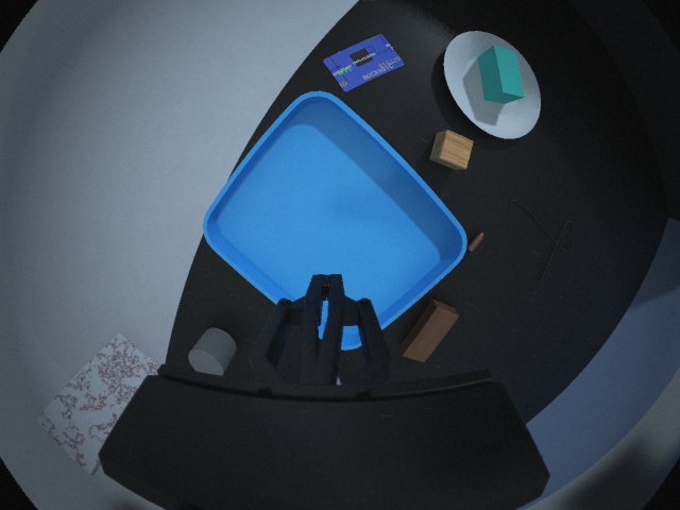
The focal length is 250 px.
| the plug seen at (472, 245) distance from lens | 29.7 centimeters |
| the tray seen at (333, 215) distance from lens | 29.7 centimeters |
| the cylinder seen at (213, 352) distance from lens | 31.7 centimeters |
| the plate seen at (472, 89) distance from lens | 23.4 centimeters |
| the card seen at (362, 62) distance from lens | 23.3 centimeters |
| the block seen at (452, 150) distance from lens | 23.5 centimeters |
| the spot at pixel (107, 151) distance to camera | 85.0 centimeters |
